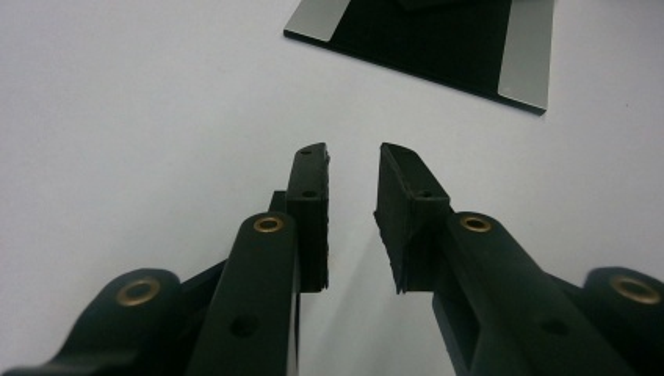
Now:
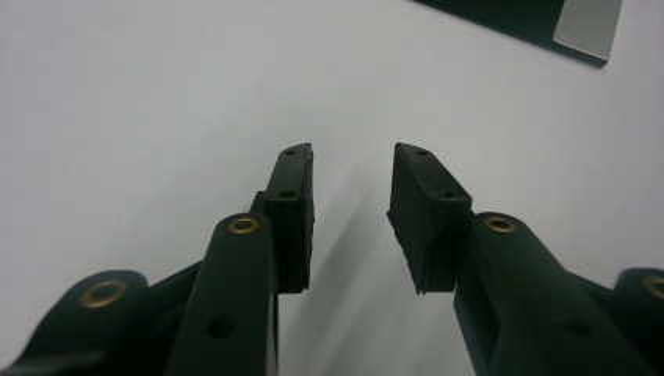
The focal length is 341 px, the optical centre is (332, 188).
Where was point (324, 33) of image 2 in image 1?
[289, 97]
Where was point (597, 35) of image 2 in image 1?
[534, 87]
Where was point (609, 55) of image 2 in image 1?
[547, 105]
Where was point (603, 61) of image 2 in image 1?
[543, 110]
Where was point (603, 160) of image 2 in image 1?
[550, 205]
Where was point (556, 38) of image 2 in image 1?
[500, 91]
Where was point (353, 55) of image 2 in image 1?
[317, 118]
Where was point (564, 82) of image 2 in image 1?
[511, 132]
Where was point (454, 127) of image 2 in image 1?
hidden
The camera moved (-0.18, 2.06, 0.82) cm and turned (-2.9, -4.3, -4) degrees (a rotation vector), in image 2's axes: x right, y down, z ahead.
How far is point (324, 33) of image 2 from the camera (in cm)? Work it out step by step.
Match in image 1: (289, 97)
Lens distortion: small
Corrected for the turn = (289, 97) rotated by (2.9, 4.3, 4) degrees = (321, 77)
Disparity in y = 77 - 33 = 44 px
Pixels from centre = 77 - 188 = -111 px
Depth = (focal length * move down - pixels from centre * move ahead) / disparity = (341 * 2.06 - (-111) * 0.82) / 44 = (702.46 - (-91.02)) / 44 = 793.48 / 44 = 18.0 cm
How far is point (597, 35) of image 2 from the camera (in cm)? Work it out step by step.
Match in image 1: (534, 87)
Lens distortion: small
Corrected for the turn = (534, 87) rotated by (2.9, 4.3, 4) degrees = (582, 79)
Disparity in y = 79 - 35 = 44 px
Pixels from centre = 79 - 188 = -109 px
Depth = (focal length * move down - pixels from centre * move ahead) / disparity = (341 * 2.06 - (-109) * 0.82) / 44 = (702.46 - (-89.38)) / 44 = 791.84 / 44 = 18.0 cm
